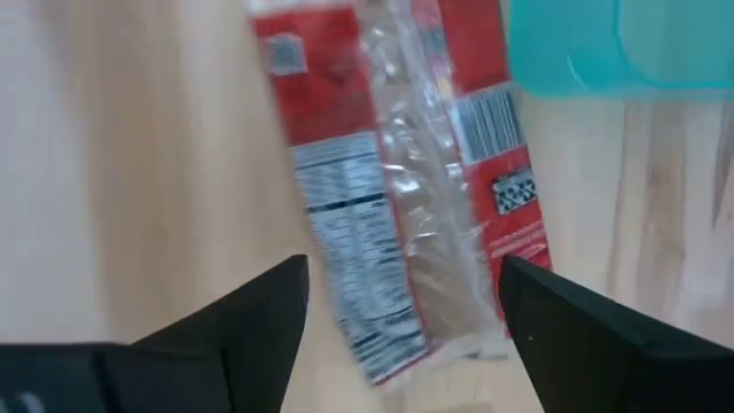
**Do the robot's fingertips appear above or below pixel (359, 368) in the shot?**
above

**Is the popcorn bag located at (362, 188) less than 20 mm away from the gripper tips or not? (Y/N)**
N

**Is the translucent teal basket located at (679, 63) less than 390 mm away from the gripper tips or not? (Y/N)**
Y

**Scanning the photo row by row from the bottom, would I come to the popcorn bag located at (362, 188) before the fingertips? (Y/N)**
N

